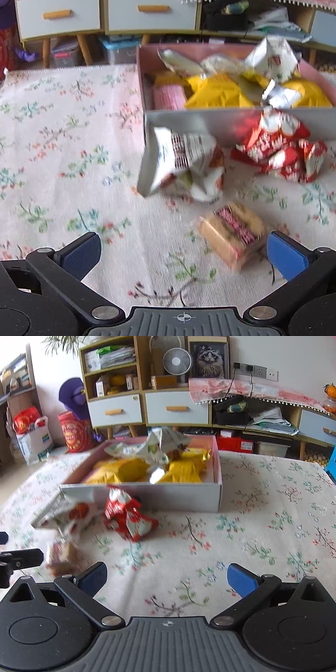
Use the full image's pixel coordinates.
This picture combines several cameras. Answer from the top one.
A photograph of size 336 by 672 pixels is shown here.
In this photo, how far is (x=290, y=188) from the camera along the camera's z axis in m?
0.228

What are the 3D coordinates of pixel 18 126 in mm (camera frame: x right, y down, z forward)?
(-186, -51, 294)

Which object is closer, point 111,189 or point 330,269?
point 330,269

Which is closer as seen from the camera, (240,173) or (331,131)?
(240,173)

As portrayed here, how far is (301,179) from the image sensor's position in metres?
0.228

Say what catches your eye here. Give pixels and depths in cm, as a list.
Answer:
- white bag [181,166]: 19.3 cm
- crumpled red bag [282,148]: 22.9 cm
- small biscuit pack [233,234]: 17.3 cm
- pink box [250,128]: 25.0 cm

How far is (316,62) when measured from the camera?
3.969ft

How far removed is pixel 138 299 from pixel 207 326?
0.118 metres

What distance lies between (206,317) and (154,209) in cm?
15.6

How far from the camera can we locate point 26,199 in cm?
21.5

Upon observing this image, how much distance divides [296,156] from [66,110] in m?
0.269

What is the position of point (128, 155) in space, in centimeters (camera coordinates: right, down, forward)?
(-3.8, -1.2, 25.8)

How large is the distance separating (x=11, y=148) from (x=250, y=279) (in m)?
0.269

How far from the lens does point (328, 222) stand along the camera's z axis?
197 mm

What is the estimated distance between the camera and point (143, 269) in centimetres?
17.5

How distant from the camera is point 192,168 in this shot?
0.656 ft

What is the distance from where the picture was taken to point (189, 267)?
17.7 cm

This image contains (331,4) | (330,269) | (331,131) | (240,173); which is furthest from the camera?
(331,4)
